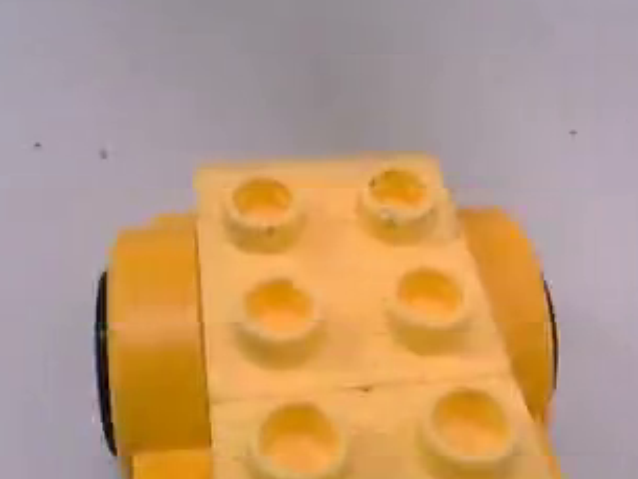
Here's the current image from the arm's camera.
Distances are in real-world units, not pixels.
- range the spot at (157, 143) to the spot at (362, 388): 10 centimeters
- distance between the spot at (356, 323) and the spot at (180, 95): 11 centimeters
- measured distance the spot at (164, 329) to the spot at (400, 279): 3 centimeters
- the spot at (164, 329) distance to camera: 9 centimeters
- depth diff the spot at (157, 143) - the spot at (400, 279): 8 centimeters
- additional distance the spot at (180, 95) beyond the spot at (362, 388): 10 centimeters
- the spot at (9, 155) camera depth: 17 centimeters
